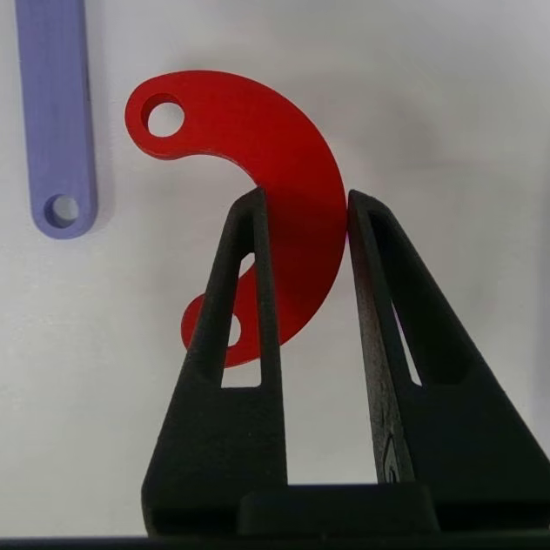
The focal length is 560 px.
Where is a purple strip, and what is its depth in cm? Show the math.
Position in the image: (52, 88)
Opposite edges: (21, 91), (89, 86)
Size in the image = sqrt((89 - 21)**2 + (91 - 86)**2) = 68 px
True size ~ 2.0 cm
Depth = focal length * true size / size in the image = 560 * 2.0 / 68 = 16.5 cm
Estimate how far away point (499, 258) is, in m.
0.17
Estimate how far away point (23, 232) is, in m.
0.17
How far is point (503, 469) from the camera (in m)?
0.07
